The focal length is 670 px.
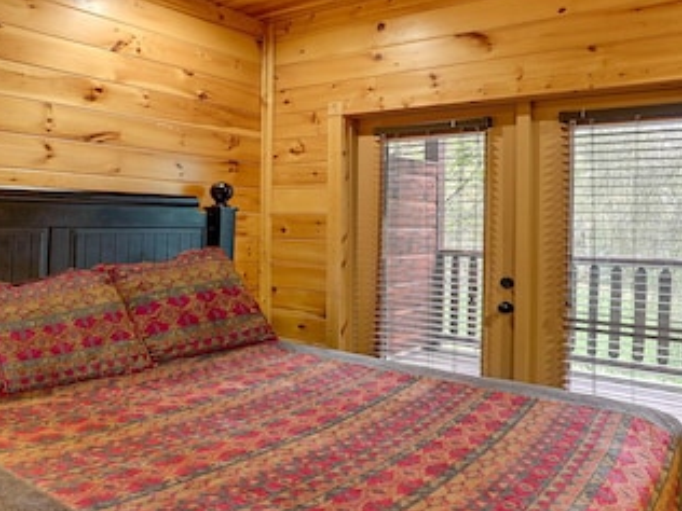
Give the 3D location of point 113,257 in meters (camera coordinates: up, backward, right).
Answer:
(-0.01, -2.96, -1.05)

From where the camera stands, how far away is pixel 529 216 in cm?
334

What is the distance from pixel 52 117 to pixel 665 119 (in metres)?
2.63

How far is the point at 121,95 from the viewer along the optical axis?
310 cm

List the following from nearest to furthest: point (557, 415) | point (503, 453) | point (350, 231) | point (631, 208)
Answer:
point (503, 453) < point (557, 415) < point (631, 208) < point (350, 231)

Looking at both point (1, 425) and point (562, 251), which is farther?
point (562, 251)

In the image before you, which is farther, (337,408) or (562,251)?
(562,251)

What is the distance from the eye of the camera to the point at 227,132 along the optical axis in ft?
12.3

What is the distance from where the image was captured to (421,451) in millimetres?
1773

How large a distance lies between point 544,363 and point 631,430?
1.28 m

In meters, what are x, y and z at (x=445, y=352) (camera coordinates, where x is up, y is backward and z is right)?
(-0.50, -3.60, 0.52)

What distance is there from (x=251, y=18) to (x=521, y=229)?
1963 millimetres

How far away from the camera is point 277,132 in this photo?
13.0 ft

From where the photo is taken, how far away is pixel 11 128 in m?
2.62

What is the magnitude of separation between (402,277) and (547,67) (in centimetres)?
127

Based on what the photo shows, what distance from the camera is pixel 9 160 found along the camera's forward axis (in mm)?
2623

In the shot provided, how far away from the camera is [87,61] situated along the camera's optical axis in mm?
2919

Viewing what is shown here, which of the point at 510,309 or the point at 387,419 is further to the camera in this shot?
the point at 510,309

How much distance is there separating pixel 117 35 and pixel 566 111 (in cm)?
214

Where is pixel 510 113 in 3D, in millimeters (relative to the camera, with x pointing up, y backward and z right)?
(695, -3364, 801)

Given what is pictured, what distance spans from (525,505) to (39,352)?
1512 mm

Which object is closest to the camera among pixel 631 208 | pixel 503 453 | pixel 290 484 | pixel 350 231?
pixel 290 484

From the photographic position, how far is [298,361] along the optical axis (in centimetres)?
271
